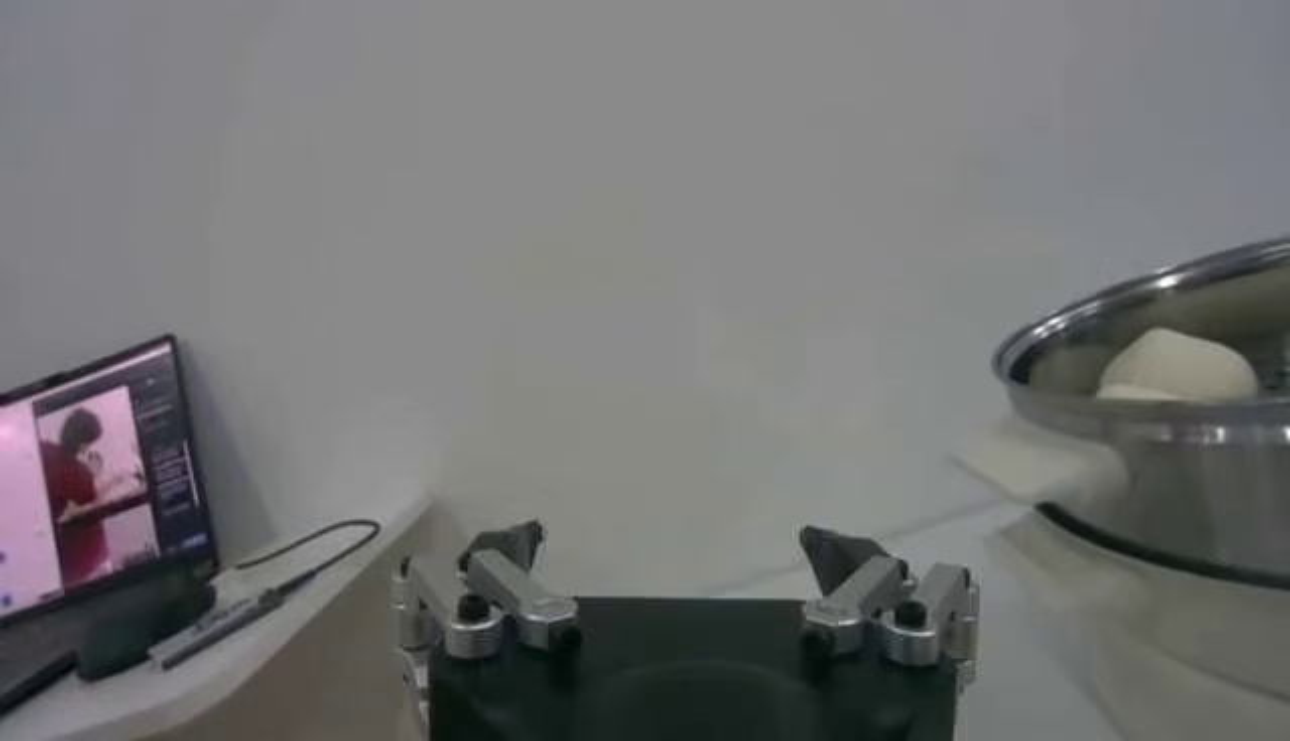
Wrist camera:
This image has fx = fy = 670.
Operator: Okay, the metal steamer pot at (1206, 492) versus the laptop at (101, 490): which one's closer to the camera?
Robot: The metal steamer pot
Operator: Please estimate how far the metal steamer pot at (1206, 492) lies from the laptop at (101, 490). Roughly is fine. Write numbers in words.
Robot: Thirty-six inches
